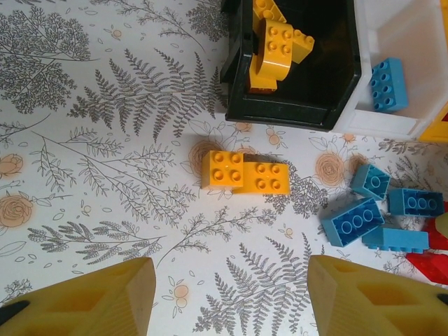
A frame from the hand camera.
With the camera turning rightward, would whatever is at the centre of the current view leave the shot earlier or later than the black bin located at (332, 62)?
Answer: earlier
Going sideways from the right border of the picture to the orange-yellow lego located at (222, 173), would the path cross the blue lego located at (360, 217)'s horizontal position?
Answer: yes
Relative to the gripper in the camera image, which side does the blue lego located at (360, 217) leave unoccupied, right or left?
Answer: left
